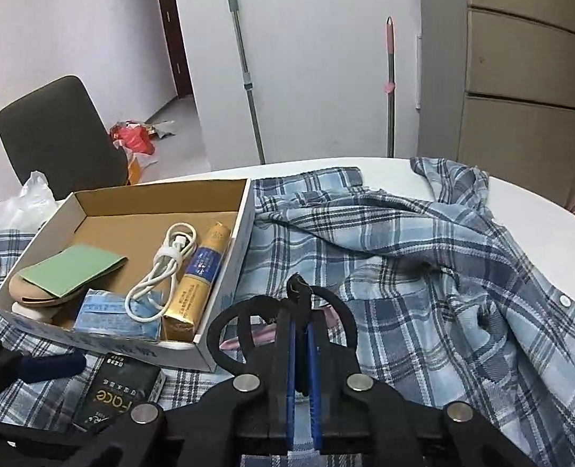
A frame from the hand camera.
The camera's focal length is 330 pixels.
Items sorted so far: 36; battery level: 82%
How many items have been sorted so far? 36 items
How far off is the cardboard box at (242,220) from whoever took this picture in centimeters? 27.6 cm
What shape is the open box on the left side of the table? The box is rectangular.
between the dark chair at (57,130) and the spot at (118,398) which is further from camera The dark chair
Checking: how far is the plastic bag at (25,204) from my camera right now in centimeters? 36.5 cm
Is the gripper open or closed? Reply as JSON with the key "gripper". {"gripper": "closed"}
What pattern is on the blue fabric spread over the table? It has a plaid pattern of crossing light and dark lines.
Estimate depth: the spot at (242,61). In centimeters, please. 115.2 cm
